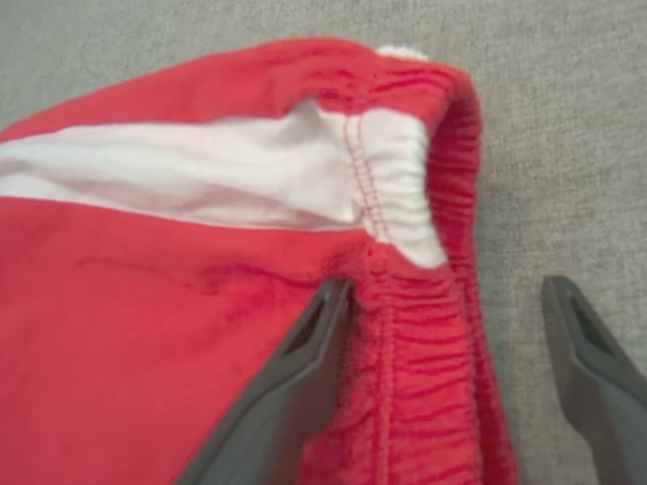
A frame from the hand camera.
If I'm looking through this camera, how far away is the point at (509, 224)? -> About 10.2 cm from the camera.
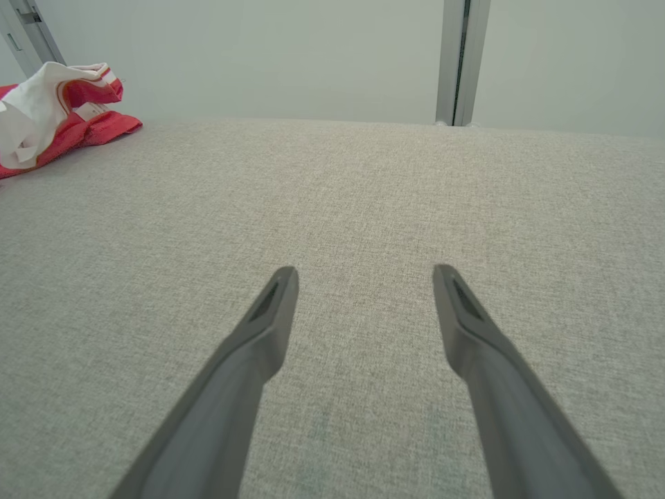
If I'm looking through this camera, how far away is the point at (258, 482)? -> About 13.5 cm from the camera.
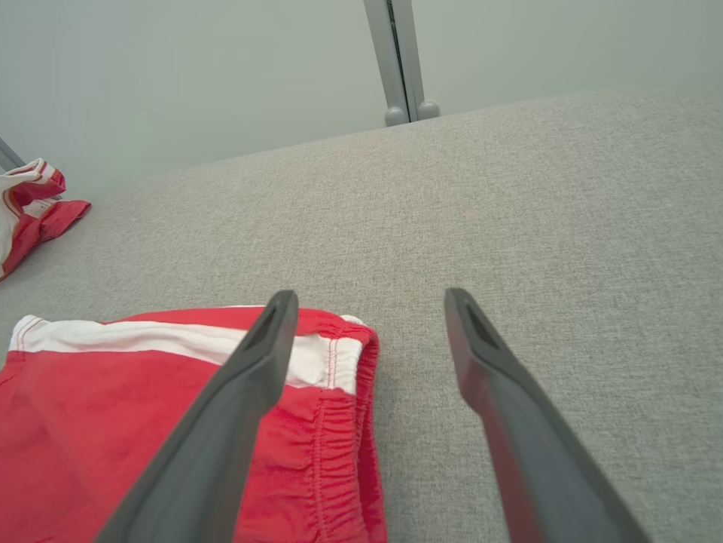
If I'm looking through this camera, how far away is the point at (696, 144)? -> About 27.0 cm from the camera.
